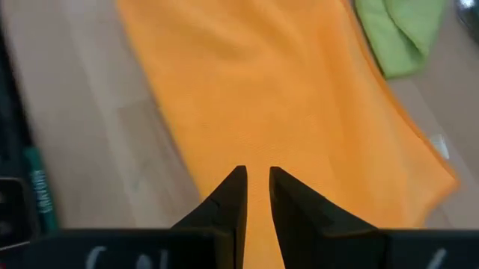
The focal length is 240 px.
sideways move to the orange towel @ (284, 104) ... 2.9 cm right.
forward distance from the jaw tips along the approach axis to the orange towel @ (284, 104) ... 11.6 cm.
